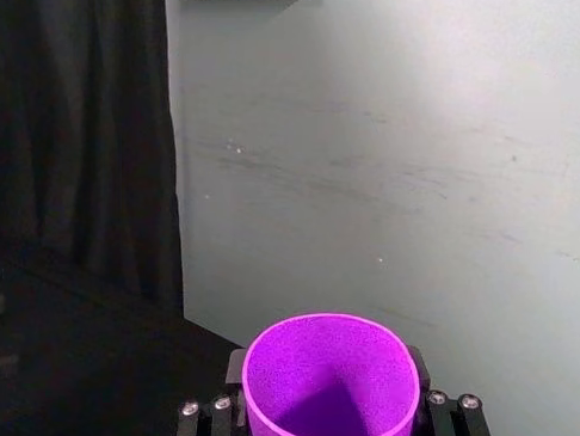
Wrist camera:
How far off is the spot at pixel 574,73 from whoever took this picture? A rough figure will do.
About 59 cm
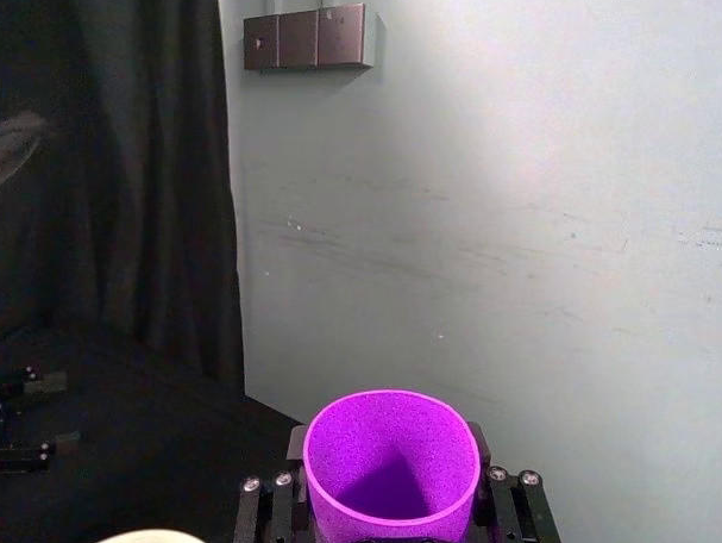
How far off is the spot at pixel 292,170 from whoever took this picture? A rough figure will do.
About 92 cm
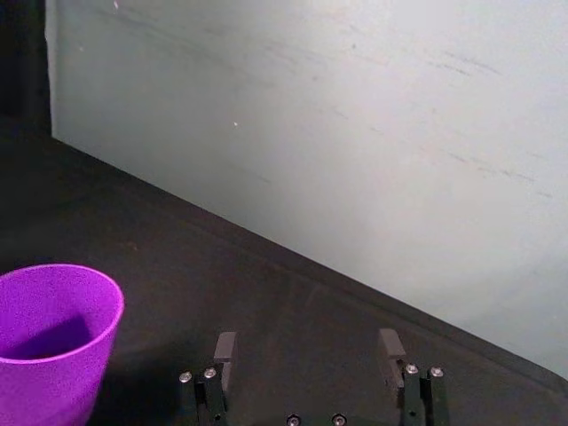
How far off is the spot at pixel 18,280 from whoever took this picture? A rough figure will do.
About 18 cm
